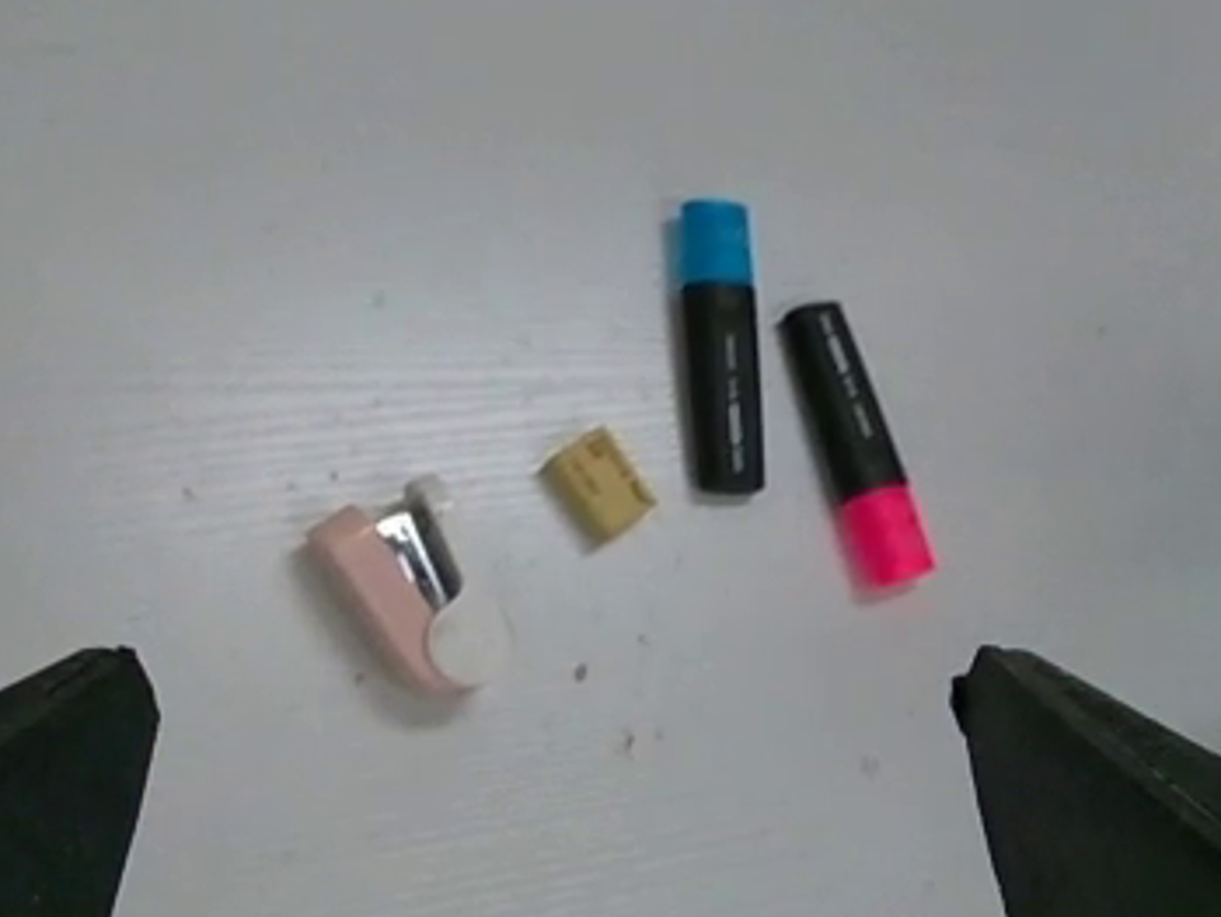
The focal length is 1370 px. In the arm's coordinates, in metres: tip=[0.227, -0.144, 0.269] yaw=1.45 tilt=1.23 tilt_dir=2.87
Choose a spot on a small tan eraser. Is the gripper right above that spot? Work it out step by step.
Small tan eraser: at (594, 482)
Spot straight below the gripper: (245, 858)
Gap right in the picture ≈ 0.099 m
Gap up in the picture ≈ 0.119 m
Picture right, in the arm's axes = (cos(yaw), sin(yaw)) = (cos(1.45), sin(1.45)) = (0.121, 0.993)
Picture up, in the arm's axes = (-sin(yaw), cos(yaw)) = (-0.993, 0.121)
Move = gap right × picture right + gap up × picture up = 0.099 × (0.121, 0.993) + 0.119 × (-0.993, 0.121) = (-0.106, 0.113) m
New position = tip + move = (0.227, -0.144) + (-0.106, 0.113) = (0.121, -0.031) m
Distance to move = √((-0.106)² + 0.113²) = 0.155 m
Lined up (within 0.02 m)? 0.155 ≥ 0.02, so no
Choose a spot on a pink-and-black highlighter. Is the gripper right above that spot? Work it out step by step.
Pink-and-black highlighter: at (884, 528)
Spot straight below the gripper: (245, 858)
Gap right in the picture ≈ 0.207 m
Gap up in the picture ≈ 0.115 m
Picture right, in the arm's axes = (cos(yaw), sin(yaw)) = (cos(1.45), sin(1.45)) = (0.121, 0.993)
Picture up, in the arm's axes = (-sin(yaw), cos(yaw)) = (-0.993, 0.121)
Move = gap right × picture right + gap up × picture up = 0.207 × (0.121, 0.993) + 0.115 × (-0.993, 0.121) = (-0.089, 0.219) m
New position = tip + move = (0.227, -0.144) + (-0.089, 0.219) = (0.138, 0.075) m
Distance to move = √((-0.089)² + 0.219²) = 0.236 m
Lined up (within 0.02 m)? 0.236 ≥ 0.02, so no
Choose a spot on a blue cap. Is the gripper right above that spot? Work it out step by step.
Blue cap: at (713, 228)
Spot straight below the gripper: (245, 858)
Gap right in the picture ≈ 0.141 m
Gap up in the picture ≈ 0.216 m
Picture right, in the arm's axes = (cos(yaw), sin(yaw)) = (cos(1.45), sin(1.45)) = (0.121, 0.993)
Picture up, in the arm's axes = (-sin(yaw), cos(yaw)) = (-0.993, 0.121)
Move = gap right × picture right + gap up × picture up = 0.141 × (0.121, 0.993) + 0.216 × (-0.993, 0.121) = (-0.197, 0.166) m
New position = tip + move = (0.227, -0.144) + (-0.197, 0.166) = (0.030, 0.022) m
Distance to move = √((-0.197)² + 0.166²) = 0.258 m
Lined up (within 0.02 m)? 0.258 ≥ 0.02, so no
